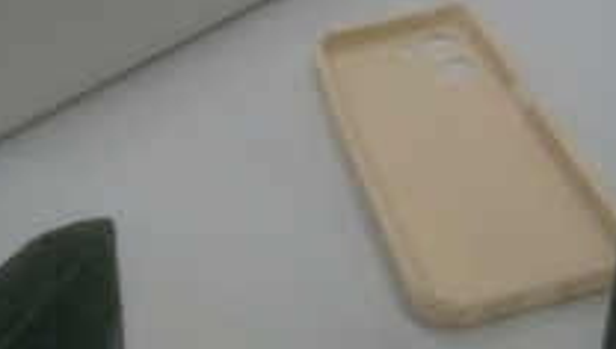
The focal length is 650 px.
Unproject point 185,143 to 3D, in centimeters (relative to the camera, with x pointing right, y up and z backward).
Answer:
(-5.5, 1.3, -28.7)

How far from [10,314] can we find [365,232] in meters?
0.18

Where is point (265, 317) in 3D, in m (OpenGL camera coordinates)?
(-0.015, -0.050, -0.220)

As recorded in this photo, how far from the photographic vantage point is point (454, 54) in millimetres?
309

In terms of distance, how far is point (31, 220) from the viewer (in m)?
0.27

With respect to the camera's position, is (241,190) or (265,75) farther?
(265,75)

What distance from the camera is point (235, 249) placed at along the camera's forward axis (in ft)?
0.80

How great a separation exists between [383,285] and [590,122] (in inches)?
4.63

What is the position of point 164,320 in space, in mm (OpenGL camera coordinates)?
(-51, -52, -224)

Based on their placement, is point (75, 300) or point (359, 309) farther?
point (359, 309)

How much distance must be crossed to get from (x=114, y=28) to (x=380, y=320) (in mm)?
187

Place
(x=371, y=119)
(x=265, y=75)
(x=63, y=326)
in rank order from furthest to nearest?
(x=265, y=75), (x=371, y=119), (x=63, y=326)

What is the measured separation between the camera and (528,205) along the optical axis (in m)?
0.24

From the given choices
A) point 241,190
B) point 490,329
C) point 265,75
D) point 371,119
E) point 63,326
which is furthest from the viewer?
point 265,75

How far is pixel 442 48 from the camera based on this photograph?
12.34 inches

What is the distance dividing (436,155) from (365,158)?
0.03m

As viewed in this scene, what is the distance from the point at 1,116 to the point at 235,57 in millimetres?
113

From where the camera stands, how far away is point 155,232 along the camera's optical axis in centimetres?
25.3

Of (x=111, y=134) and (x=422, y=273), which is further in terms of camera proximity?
(x=111, y=134)

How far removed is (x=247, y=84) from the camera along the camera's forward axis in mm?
311

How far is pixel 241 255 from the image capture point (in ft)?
0.79

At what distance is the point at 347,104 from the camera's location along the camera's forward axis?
29.3 cm
